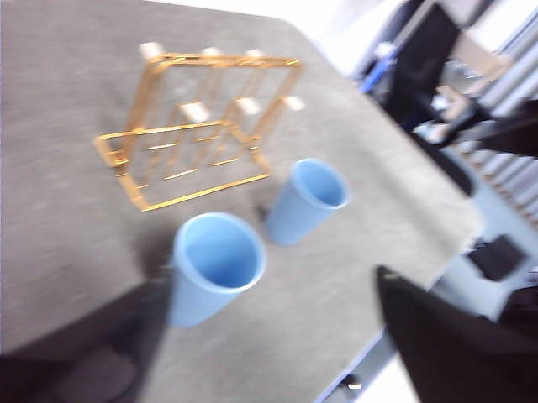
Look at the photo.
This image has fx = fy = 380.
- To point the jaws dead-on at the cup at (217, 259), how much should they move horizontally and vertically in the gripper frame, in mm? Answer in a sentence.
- To center the cup at (217, 259) on the tool axis, the gripper moves 61 mm left and 127 mm down.
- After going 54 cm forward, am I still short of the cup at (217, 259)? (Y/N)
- N
